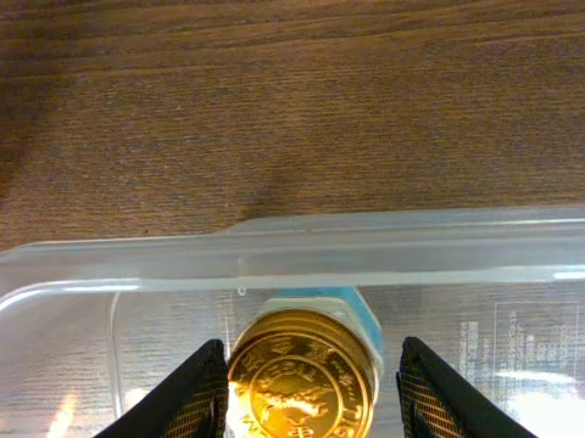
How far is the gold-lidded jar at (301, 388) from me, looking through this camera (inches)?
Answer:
3.5 inches
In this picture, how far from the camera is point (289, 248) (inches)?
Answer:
5.9 inches
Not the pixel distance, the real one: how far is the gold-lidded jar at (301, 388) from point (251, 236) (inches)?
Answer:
2.8 inches
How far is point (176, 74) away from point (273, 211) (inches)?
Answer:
2.5 inches
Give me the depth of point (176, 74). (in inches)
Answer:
5.9 inches
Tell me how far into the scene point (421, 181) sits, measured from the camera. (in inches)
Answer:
5.5 inches
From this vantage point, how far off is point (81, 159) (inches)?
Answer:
6.3 inches
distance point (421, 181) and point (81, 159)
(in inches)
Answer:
5.2 inches
